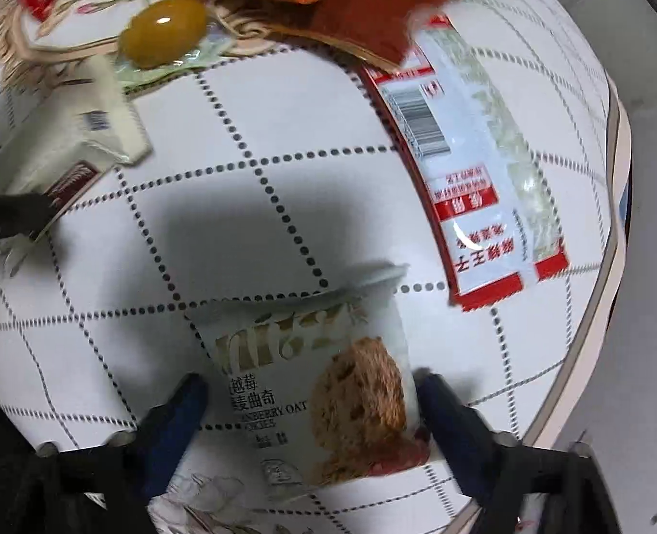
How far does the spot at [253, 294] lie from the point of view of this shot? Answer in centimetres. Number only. 10.7
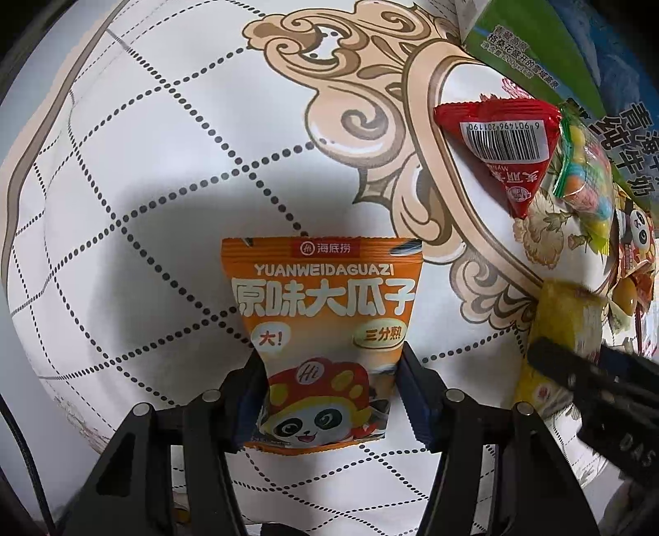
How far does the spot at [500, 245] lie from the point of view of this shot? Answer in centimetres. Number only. 11.1
